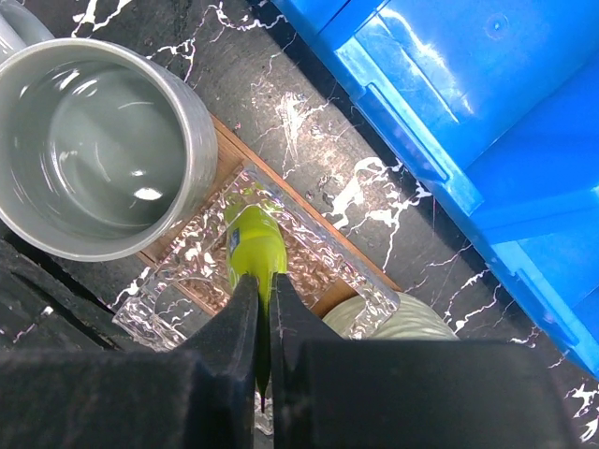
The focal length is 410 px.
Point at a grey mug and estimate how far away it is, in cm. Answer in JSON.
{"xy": [93, 135], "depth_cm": 23.8}
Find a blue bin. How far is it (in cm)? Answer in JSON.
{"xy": [508, 91], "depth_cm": 28.7}
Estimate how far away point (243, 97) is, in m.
0.275
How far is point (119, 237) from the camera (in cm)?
20.9
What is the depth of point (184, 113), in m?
0.165
